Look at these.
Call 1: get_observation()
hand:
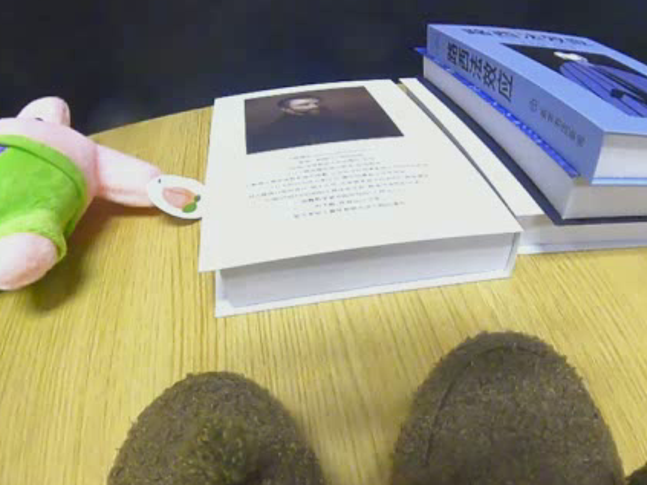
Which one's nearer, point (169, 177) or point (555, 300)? point (555, 300)
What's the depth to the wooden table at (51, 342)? 10.4 inches
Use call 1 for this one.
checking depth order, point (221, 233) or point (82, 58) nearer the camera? point (221, 233)
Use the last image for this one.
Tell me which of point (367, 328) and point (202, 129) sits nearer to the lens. point (367, 328)
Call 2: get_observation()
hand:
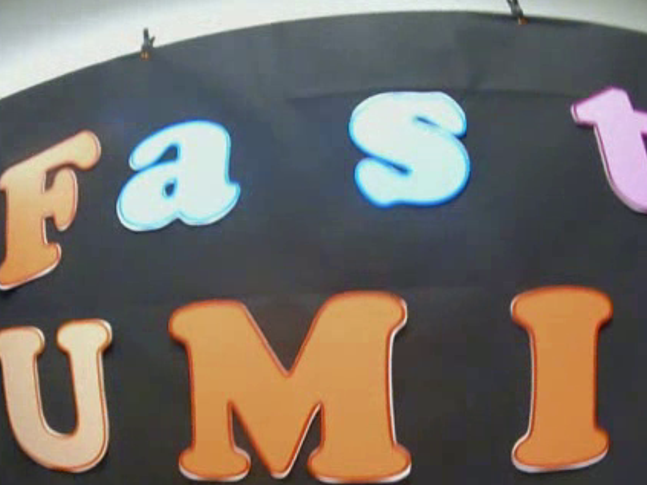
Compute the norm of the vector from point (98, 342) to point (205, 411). 9.9 inches
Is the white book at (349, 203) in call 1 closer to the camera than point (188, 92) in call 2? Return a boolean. true
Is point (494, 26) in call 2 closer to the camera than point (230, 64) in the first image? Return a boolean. false
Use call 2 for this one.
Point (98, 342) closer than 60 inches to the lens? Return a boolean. true
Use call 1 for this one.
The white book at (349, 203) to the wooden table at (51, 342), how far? 7.9 inches
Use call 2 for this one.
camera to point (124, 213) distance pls 35.0 inches
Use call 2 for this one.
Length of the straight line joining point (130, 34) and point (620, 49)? 43.9 inches
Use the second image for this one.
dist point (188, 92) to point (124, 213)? 12.2 inches
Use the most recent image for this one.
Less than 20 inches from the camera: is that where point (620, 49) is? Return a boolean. false
